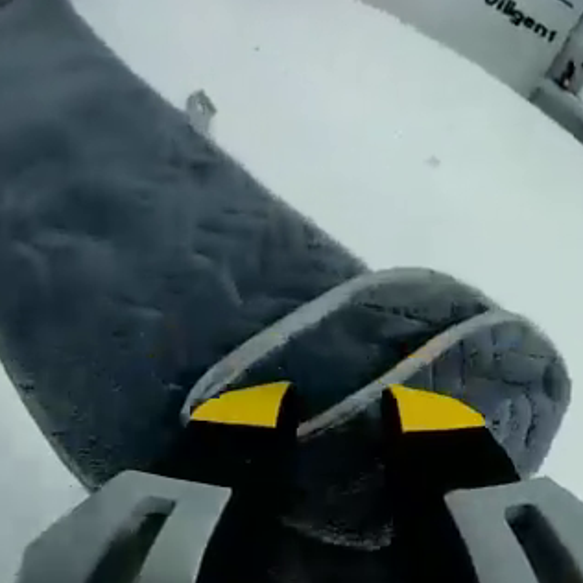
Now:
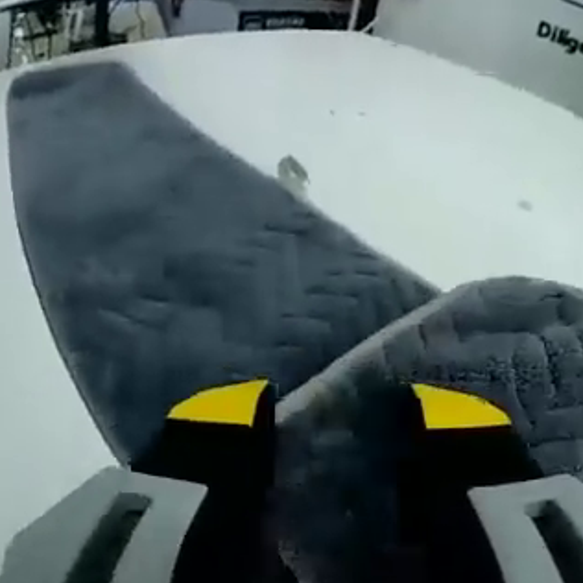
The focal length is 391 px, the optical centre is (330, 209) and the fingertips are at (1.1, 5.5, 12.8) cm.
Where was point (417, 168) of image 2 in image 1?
[330, 116]
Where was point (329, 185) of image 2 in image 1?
[237, 124]
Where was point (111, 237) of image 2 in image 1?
[22, 162]
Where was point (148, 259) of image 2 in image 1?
[55, 187]
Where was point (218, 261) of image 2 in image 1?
[121, 193]
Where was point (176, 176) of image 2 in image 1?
[92, 106]
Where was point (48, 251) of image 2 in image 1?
out of view
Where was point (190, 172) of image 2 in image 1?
[105, 102]
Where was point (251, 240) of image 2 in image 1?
[154, 175]
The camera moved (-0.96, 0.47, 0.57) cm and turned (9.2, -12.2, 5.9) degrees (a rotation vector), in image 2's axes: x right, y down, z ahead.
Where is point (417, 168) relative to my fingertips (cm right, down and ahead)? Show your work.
In image 1: (330, 116)
Lens distortion: too large to triangulate
Depth by eye ≈ 34.3 cm
Right of the camera ≈ 7.8 cm
Down from the camera ≈ -3.6 cm
From the fingertips = (right, down, depth) - fingertips = (7.8, -3.6, 34.3) - (1.1, 5.5, 12.8) = (6.7, -9.1, 21.5) cm
Is that point where the fingertips would close? no
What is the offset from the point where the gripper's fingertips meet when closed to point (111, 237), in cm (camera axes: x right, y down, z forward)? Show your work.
In image 1: (22, 162)
Lens distortion: too large to triangulate
Depth by eye ≈ 19.7 cm
Right of the camera ≈ -12.4 cm
Down from the camera ≈ 1.6 cm
From the fingertips = (right, down, depth) - fingertips = (-12.4, 1.6, 19.7) - (1.1, 5.5, 12.8) = (-13.5, -3.9, 6.9) cm
Is that point where the fingertips would close? no
